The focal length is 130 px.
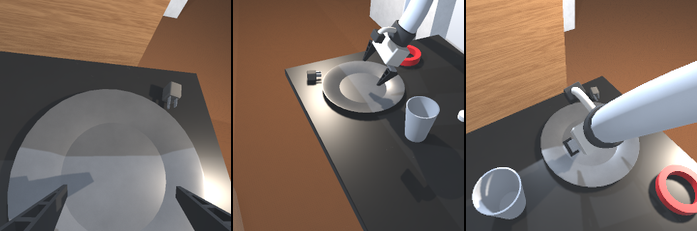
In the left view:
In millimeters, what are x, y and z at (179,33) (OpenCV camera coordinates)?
(655, -855, 1512)

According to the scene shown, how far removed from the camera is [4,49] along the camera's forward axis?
55.7cm

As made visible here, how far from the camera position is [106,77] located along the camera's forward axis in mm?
255

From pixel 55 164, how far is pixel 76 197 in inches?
2.00

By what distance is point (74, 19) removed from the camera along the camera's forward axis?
18.84 inches

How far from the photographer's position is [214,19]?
5.896 ft

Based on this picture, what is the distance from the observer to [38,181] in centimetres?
15.1

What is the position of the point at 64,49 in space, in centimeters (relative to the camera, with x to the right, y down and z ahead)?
(-23.0, -28.4, 58.1)

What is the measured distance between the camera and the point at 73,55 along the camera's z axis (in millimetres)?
616

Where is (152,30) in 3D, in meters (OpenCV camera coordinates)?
(0.136, -0.324, 0.543)

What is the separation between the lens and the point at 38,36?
0.519m

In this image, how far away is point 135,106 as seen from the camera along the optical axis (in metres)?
0.229

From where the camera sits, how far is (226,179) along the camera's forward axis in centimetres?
22.8
